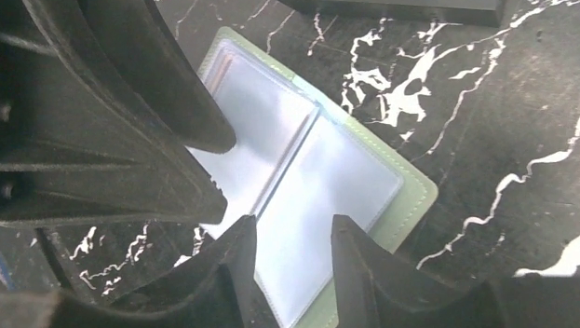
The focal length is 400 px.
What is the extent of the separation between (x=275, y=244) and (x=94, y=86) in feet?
0.42

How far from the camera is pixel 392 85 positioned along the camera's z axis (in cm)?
19.2

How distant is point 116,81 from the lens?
0.12 meters

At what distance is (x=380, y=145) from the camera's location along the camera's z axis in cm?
18.8

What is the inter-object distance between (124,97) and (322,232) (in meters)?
0.11

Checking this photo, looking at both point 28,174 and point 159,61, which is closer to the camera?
point 28,174

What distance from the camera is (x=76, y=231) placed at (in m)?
0.32

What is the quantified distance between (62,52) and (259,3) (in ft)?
0.47

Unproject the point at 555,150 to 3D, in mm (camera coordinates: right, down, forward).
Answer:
(107, -5, 160)

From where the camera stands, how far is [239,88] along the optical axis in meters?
0.22

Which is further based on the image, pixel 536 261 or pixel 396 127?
pixel 396 127

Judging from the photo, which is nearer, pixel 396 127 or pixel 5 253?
pixel 396 127

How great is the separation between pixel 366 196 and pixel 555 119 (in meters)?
0.08

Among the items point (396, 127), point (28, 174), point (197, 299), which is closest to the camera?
point (197, 299)

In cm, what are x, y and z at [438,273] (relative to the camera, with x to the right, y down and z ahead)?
(6.9, 5.1, 18.5)

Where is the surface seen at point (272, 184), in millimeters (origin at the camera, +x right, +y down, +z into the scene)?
(-9, 11, 214)

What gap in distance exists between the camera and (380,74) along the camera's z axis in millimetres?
194

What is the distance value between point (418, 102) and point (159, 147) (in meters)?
0.12

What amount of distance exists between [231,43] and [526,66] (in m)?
0.15

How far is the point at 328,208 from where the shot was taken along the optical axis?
0.20 meters

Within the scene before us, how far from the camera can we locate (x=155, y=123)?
13.7 centimetres

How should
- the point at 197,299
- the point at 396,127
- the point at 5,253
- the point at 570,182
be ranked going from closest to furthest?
the point at 197,299, the point at 570,182, the point at 396,127, the point at 5,253

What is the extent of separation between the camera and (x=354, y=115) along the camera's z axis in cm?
20.2
